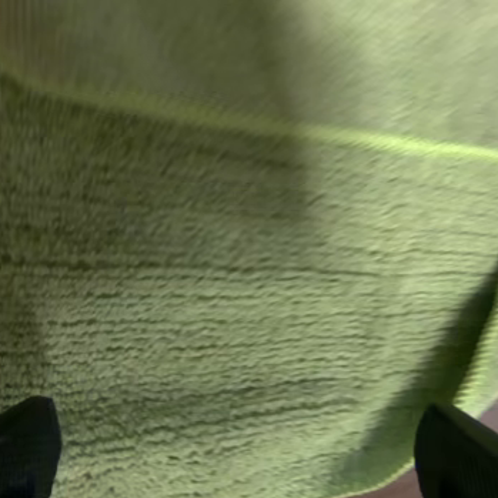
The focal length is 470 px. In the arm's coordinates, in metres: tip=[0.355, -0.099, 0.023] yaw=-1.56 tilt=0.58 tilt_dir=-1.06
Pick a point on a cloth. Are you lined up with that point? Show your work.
Cloth: pixel (250, 286)
Where the gripper would land: (163, 359)
Error right in the picture: about 0.026 m
Error up in the picture: about 0.018 m
Picture right, in the arm's axes = (cos(yaw), sin(yaw)) = (cos(-1.56), sin(-1.56)) = (0.011, -1.000)
Picture up, in the arm's axes = (-sin(yaw), cos(yaw)) = (1.000, 0.011)
Move = error right * picture right + error up * picture up = 0.026 * (0.011, -1.000) + 0.018 * (1.000, 0.011) = (0.018, -0.026) m
New position = tip + move = (0.355, -0.099) + (0.018, -0.026) = (0.373, -0.125) m
Length of the move = sqrt(0.018^2 + (-0.026)^2) = 0.032 m
Lined up (within 0.02 m)? 0.032 >= 0.02, so no
